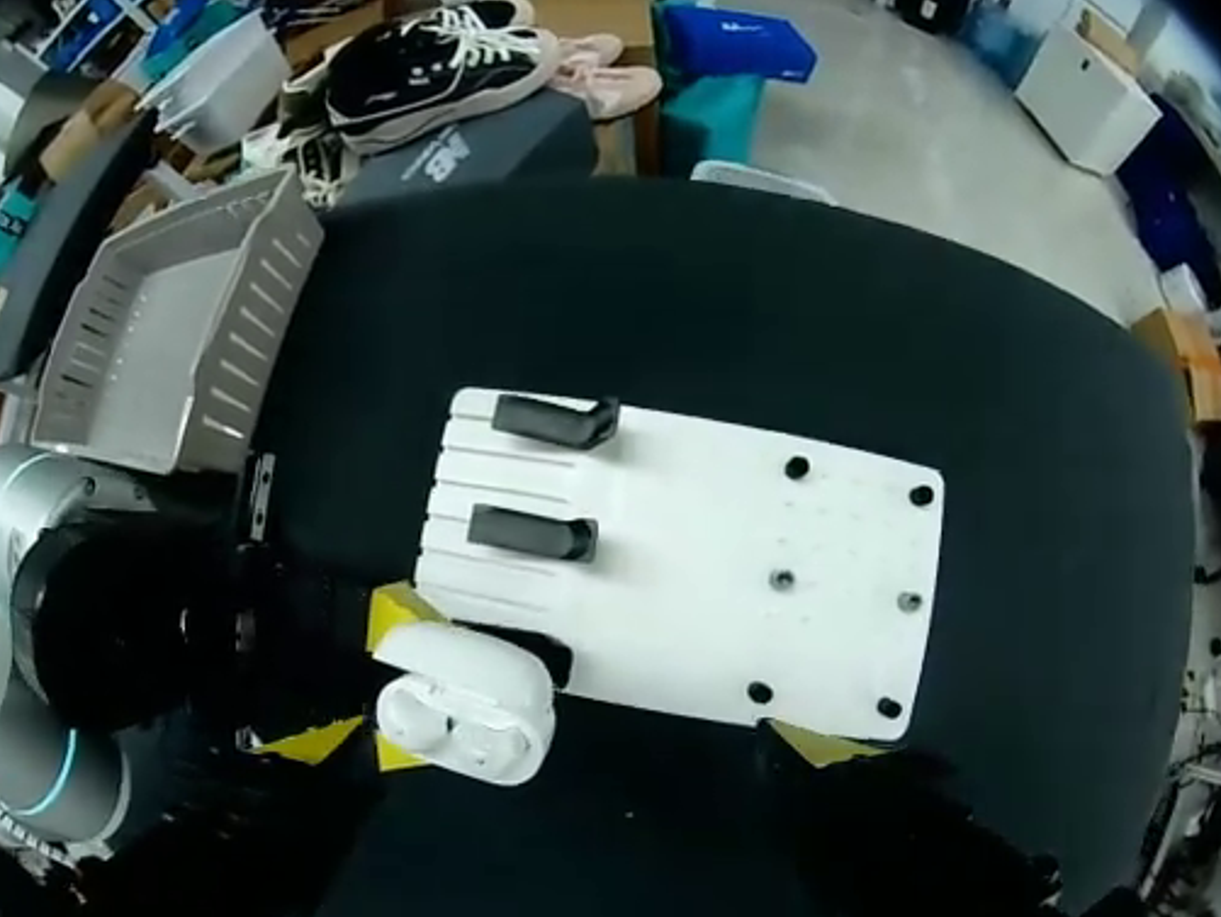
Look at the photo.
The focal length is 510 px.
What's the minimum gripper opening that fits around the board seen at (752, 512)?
15.9 cm
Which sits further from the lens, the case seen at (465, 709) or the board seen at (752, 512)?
the board
